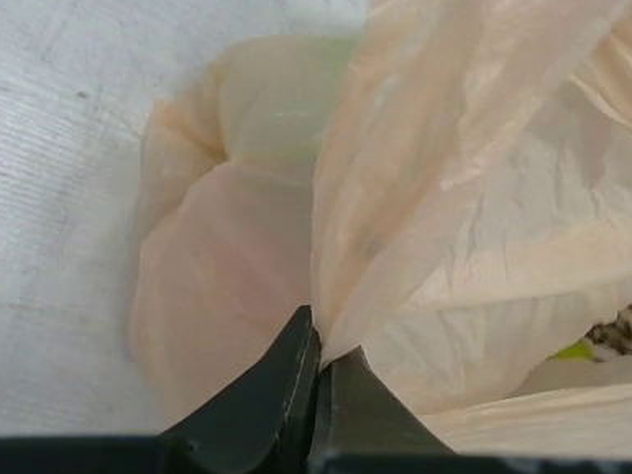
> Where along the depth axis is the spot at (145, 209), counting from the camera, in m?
approx. 0.295 metres
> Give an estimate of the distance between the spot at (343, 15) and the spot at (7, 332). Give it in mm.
approx. 225 millimetres
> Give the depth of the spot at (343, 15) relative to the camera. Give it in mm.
approx. 345 millimetres
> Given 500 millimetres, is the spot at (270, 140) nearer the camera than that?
yes
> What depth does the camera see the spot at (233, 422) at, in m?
approx. 0.083 metres
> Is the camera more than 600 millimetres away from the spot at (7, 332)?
no
